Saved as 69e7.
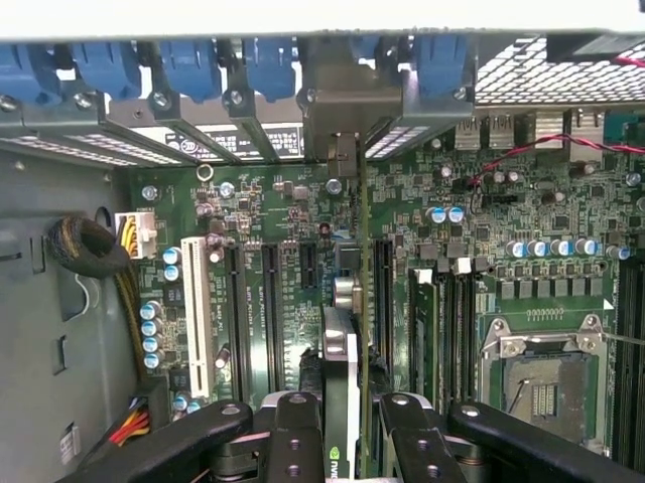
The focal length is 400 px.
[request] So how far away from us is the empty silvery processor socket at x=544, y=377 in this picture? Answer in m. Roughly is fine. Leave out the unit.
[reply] 0.23
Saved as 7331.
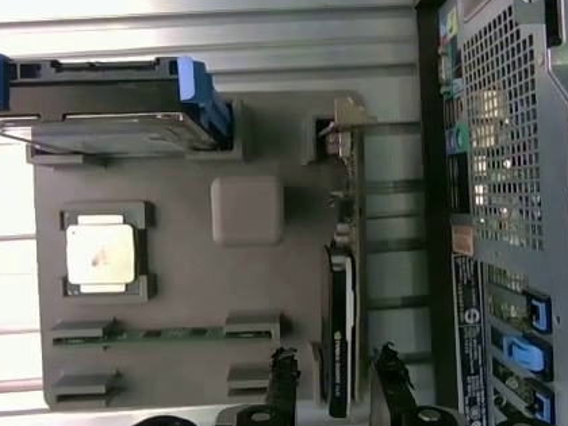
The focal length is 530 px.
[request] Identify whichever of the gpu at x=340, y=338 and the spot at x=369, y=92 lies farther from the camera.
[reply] spot at x=369, y=92
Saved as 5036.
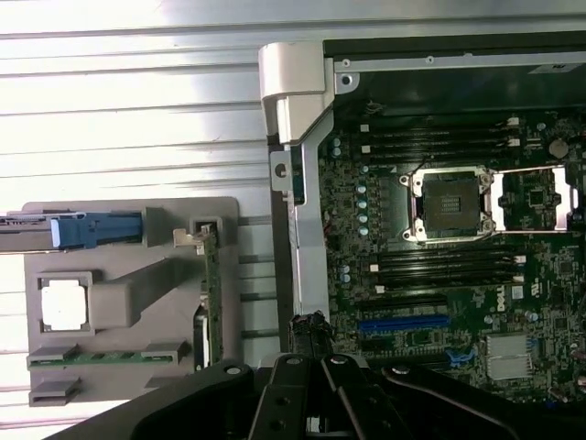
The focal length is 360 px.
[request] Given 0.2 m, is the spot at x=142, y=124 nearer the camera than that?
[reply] nope
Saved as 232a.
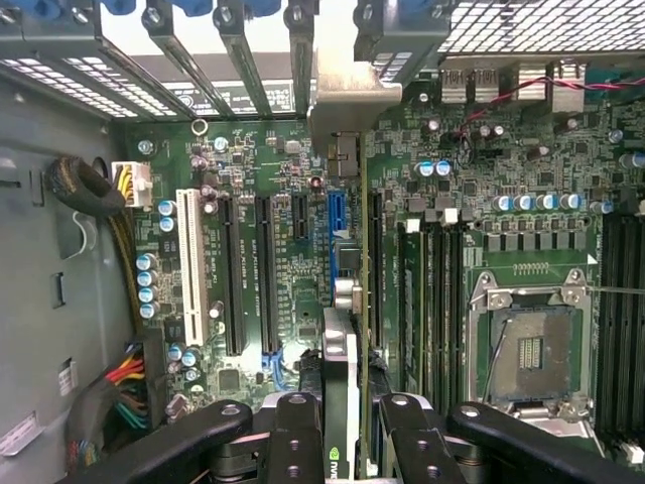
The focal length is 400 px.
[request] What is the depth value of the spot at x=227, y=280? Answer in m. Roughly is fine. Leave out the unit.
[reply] 0.23
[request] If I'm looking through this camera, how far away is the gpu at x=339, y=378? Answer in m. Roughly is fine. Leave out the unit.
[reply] 0.13
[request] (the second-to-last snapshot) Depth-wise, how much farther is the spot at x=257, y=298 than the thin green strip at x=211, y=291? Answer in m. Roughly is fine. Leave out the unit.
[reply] 0.08
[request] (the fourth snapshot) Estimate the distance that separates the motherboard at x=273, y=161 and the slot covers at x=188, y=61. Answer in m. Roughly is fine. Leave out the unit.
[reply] 0.09
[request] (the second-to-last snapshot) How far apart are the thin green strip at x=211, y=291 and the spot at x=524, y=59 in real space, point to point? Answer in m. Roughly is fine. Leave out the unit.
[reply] 0.27
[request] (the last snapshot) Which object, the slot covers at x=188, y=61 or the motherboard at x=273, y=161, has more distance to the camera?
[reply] motherboard
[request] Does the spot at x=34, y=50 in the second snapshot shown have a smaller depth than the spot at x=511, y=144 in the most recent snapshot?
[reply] nope
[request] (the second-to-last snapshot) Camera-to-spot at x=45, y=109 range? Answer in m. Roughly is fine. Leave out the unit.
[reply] 0.37
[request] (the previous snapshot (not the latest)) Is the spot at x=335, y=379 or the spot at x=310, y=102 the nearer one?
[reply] spot at x=335, y=379
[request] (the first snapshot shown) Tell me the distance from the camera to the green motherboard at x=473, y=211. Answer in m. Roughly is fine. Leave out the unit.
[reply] 0.22
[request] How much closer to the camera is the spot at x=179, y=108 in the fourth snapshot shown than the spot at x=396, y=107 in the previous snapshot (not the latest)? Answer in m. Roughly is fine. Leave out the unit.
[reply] 0.14
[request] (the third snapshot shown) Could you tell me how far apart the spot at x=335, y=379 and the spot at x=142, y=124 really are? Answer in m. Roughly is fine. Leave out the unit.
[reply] 0.35
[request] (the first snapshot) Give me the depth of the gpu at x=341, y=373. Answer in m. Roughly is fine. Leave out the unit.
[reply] 0.13
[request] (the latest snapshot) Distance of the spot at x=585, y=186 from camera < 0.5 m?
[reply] yep
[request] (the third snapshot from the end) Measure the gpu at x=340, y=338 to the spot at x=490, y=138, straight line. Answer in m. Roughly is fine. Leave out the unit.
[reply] 0.13
